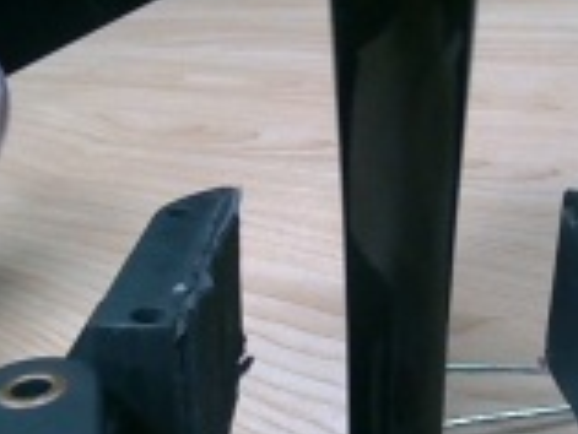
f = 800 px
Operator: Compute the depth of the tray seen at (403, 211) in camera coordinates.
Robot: 7.5 cm.
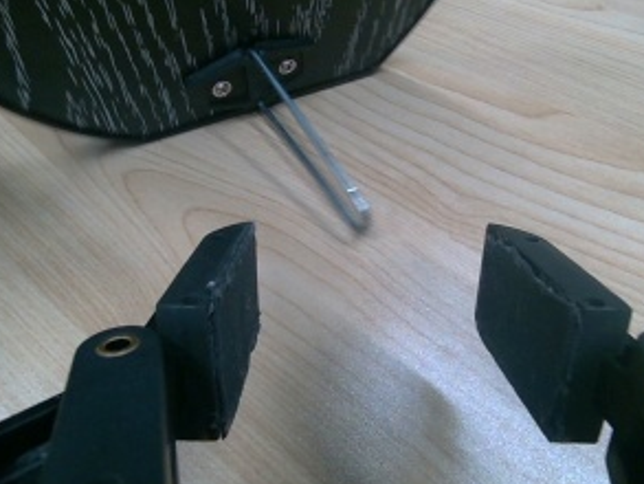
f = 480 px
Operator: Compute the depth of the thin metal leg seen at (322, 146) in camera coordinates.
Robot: 17.0 cm.
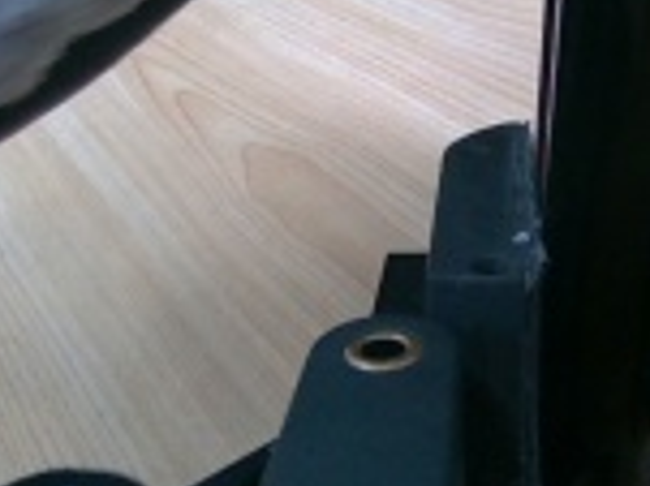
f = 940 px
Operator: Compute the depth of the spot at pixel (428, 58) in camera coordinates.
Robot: 33.8 cm.
